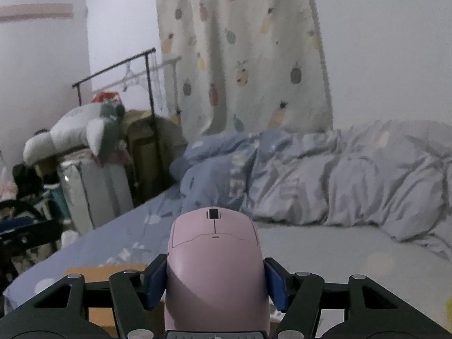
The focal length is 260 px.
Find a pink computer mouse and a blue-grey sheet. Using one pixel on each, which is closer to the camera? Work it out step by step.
Pink computer mouse: at (215, 284), depth: about 10.2 cm
Blue-grey sheet: at (418, 180), depth: about 63.4 cm
Compare the depths: 10.2 < 63.4
Closer: pink computer mouse
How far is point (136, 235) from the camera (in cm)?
89.4
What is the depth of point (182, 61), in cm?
133.6
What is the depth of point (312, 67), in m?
1.010
